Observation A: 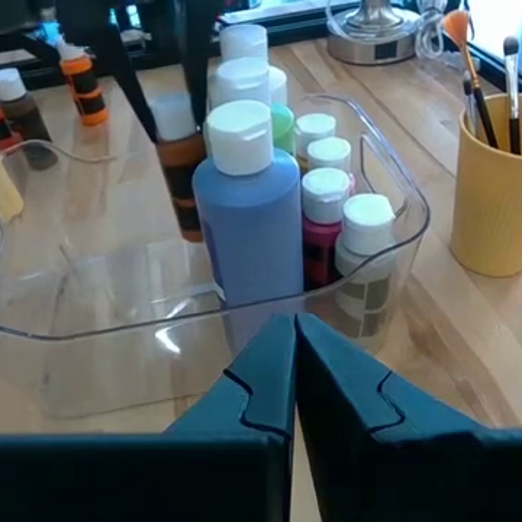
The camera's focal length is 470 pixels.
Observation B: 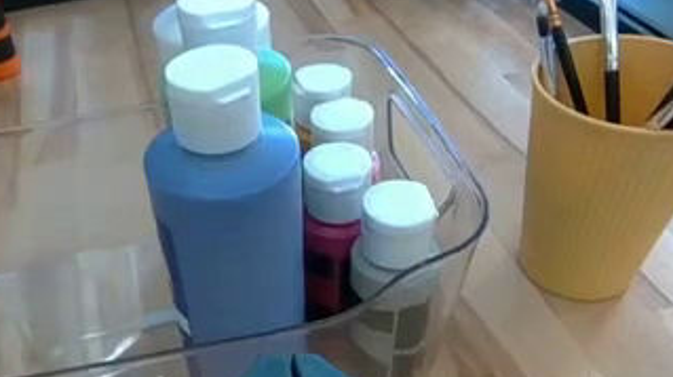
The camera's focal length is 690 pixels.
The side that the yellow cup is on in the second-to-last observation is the right.
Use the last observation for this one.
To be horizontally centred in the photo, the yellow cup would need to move left.
